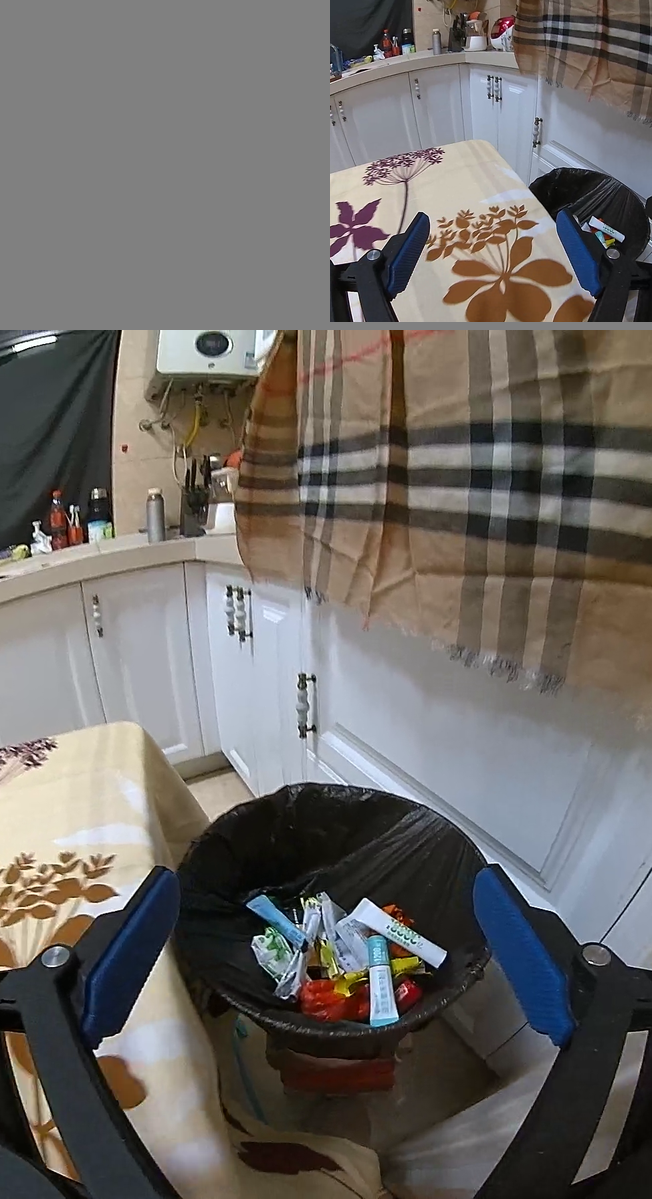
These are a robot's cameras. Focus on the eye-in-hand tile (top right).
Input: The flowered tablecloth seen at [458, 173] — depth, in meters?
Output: ~0.322 m
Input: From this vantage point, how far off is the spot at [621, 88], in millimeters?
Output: ~328 mm
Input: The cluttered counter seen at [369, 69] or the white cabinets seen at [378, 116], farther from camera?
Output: The white cabinets
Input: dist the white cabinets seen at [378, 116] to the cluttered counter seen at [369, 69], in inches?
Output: ~10.5 in
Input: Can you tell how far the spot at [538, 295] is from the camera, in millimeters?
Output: ~153 mm
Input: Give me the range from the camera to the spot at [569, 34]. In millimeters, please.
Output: ~386 mm
